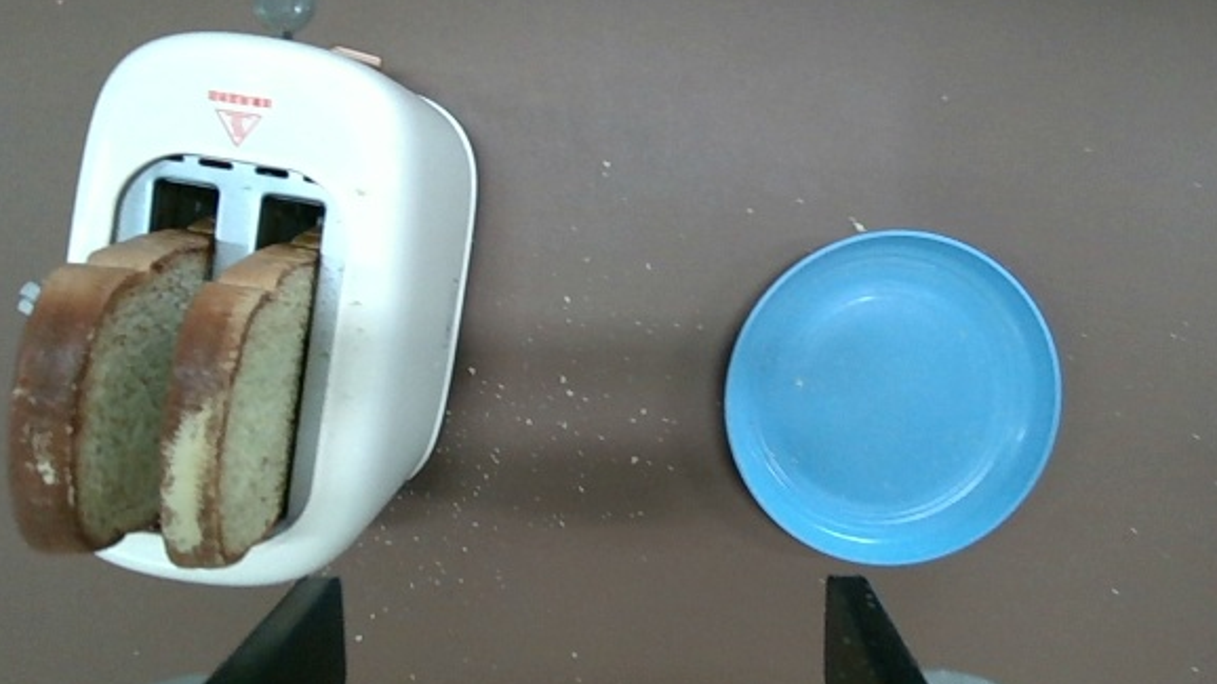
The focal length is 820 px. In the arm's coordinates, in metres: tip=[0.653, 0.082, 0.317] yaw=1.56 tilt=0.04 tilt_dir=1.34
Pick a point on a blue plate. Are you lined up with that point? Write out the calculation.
Blue plate: at (889, 396)
Going straight down, the gripper lands at: (601, 337)
Offset right in the image ≈ 0.172 m
Offset up in the image ≈ -0.039 m
Image right, in the arm's axes = (cos(yaw), sin(yaw)) = (cos(1.56), sin(1.56)) = (0.011, 1.000)
Image up, in the arm's axes = (-sin(yaw), cos(yaw)) = (-1.000, 0.011)
Move = offset right × image right + offset up × image up = 0.172 × (0.011, 1.000) + (-0.039) × (-1.000, 0.011) = (0.041, 0.172) m
Goal = tip + move = (0.653, 0.082) + (0.041, 0.172) = (0.694, 0.254) m
Length of the move = √(0.041² + 0.172²) = 0.177 m
Lined up (within 0.02 m)? 0.177 ≥ 0.02, so no
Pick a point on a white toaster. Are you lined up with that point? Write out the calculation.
White toaster: at (405, 224)
Going straight down, the gripper lands at: (601, 337)
Offset right in the image ≈ -0.077 m
Offset up in the image ≈ 0.072 m
Image right, in the arm's axes = (cos(yaw), sin(yaw)) = (cos(1.56), sin(1.56)) = (0.011, 1.000)
Image up, in the arm's axes = (-sin(yaw), cos(yaw)) = (-1.000, 0.011)
Move = offset right × image right + offset up × image up = -0.077 × (0.011, 1.000) + 0.072 × (-1.000, 0.011) = (-0.073, -0.076) m
Goal = tip + move = (0.653, 0.082) + (-0.073, -0.076) = (0.580, 0.006) m
Length of the move = √((-0.073)² + (-0.076)²) = 0.105 m
Lined up (within 0.02 m)? 0.105 ≥ 0.02, so no
